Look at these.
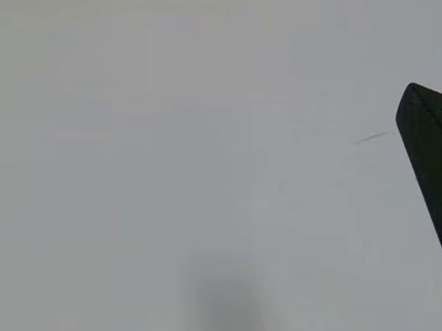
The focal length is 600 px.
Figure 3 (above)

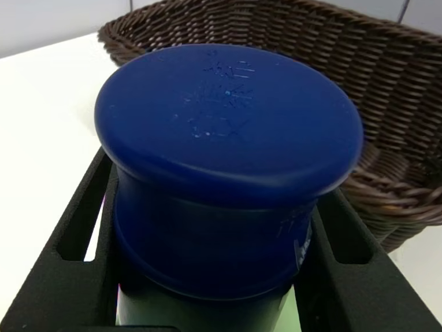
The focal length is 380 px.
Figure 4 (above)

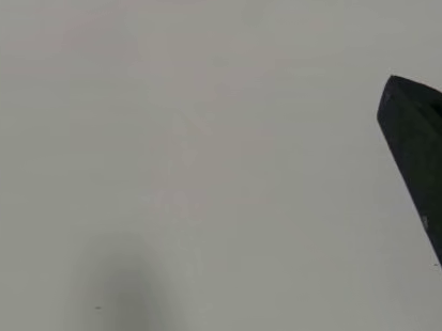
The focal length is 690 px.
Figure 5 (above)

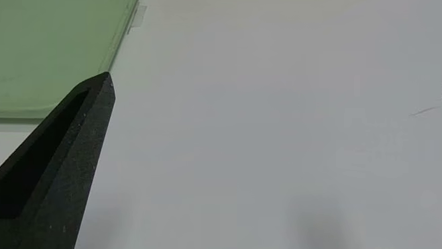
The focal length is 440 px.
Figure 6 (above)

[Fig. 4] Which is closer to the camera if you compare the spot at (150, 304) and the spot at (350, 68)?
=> The spot at (150, 304)
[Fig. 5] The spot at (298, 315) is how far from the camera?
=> 7.9in
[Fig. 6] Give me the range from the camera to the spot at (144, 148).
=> 9.9in
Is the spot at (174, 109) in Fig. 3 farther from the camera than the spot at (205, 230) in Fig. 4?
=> Yes
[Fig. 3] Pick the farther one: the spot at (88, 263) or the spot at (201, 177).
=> The spot at (201, 177)
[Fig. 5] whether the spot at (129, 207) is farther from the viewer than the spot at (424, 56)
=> No
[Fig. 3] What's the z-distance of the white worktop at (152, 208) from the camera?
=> 9.5in
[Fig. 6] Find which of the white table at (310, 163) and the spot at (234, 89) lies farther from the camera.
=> The spot at (234, 89)
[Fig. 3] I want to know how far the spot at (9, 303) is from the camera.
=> 8.0in
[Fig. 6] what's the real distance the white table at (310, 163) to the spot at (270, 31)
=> 5.1in
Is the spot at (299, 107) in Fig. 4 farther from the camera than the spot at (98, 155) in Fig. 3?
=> No
